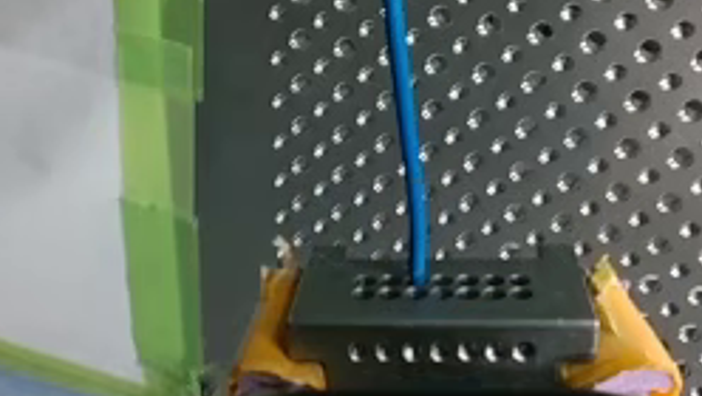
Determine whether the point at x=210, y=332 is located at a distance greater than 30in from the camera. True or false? False
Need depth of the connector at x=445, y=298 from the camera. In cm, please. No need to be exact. The connector at x=445, y=298 is at a depth of 12cm.
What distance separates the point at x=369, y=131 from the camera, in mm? The point at x=369, y=131 appears at a camera distance of 366mm.
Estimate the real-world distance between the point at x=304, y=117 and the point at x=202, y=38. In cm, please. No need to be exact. The point at x=304, y=117 and the point at x=202, y=38 sit about 6cm from each other.
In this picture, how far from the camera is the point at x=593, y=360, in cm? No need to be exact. In this image, the depth of the point at x=593, y=360 is roughly 11cm.
